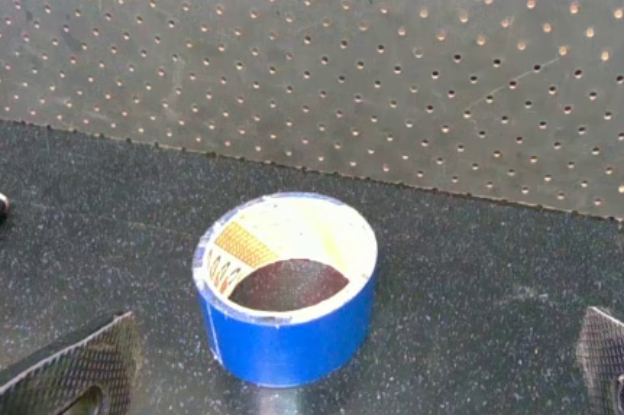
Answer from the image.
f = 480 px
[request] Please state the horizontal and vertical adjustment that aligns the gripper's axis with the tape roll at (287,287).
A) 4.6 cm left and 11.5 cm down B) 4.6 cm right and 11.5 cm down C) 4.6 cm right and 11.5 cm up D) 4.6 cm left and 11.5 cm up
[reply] A) 4.6 cm left and 11.5 cm down
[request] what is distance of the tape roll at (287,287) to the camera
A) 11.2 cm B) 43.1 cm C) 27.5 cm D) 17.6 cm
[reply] C) 27.5 cm
